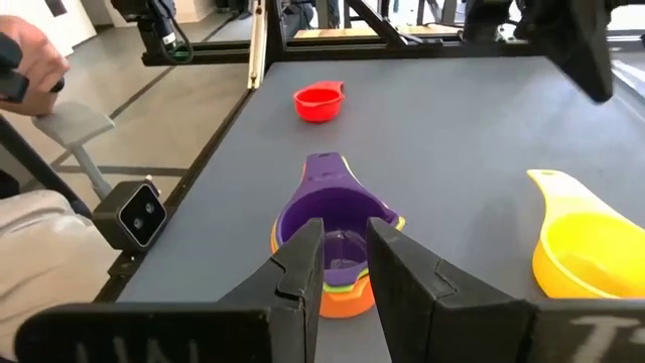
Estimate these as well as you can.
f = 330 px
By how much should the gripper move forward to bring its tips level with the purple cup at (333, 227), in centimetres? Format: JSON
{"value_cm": 13.7}
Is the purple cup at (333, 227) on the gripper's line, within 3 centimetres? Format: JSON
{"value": false}
